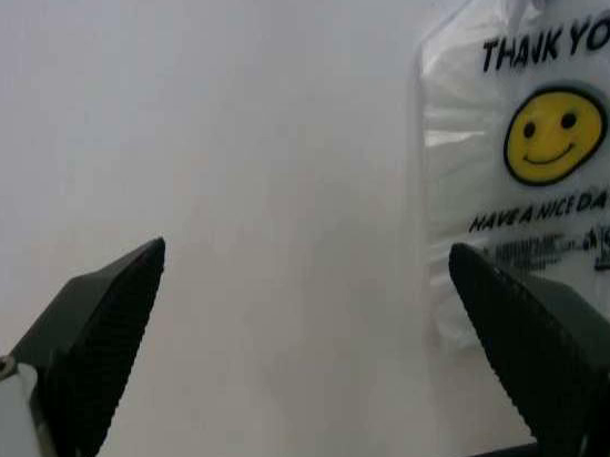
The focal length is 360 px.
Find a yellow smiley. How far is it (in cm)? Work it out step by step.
Location: (557, 131)
Edge pixels: (522, 104), (581, 164)
Apparent size = √((581 − 522)² + (164 − 104)²) = 84 px
Actual size ≈ 10.3 cm
Distance = focal length × actual size / apparent size = 360 × 10.3 / 84 = 44.1 cm
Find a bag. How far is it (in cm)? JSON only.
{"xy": [527, 73], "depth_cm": 42.1}
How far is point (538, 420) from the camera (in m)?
0.086
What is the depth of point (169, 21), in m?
0.432
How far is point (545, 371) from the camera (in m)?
0.083
